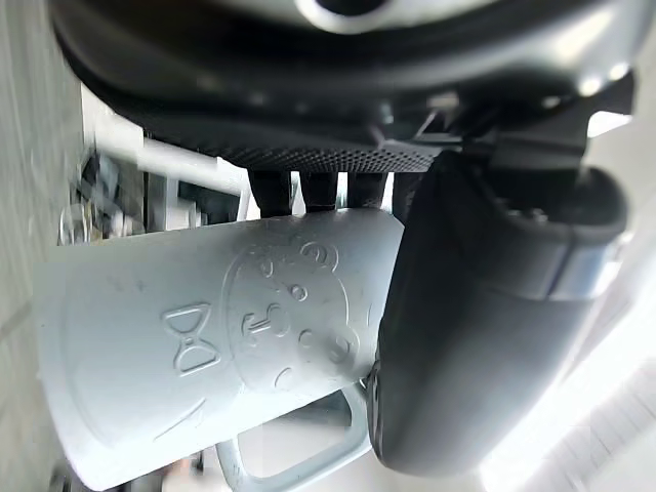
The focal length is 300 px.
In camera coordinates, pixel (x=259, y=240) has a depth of 0.093 m.
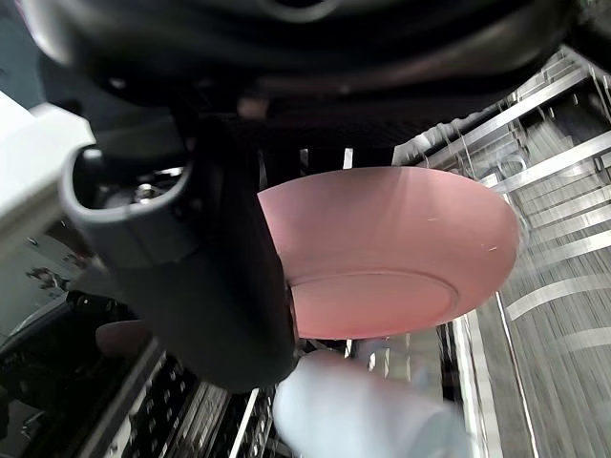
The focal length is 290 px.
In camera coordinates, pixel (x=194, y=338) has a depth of 0.068 m.
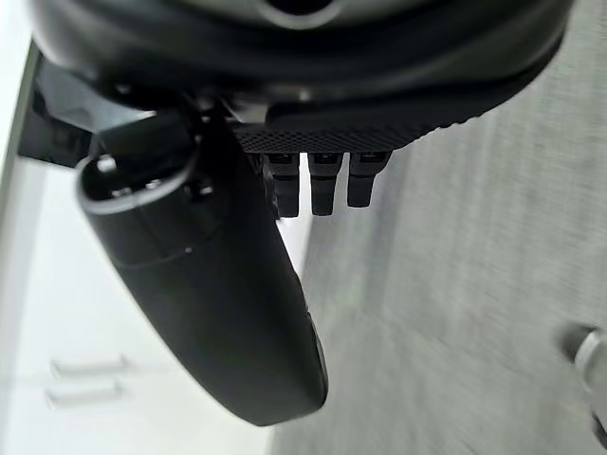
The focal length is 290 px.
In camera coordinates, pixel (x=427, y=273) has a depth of 0.639 m.
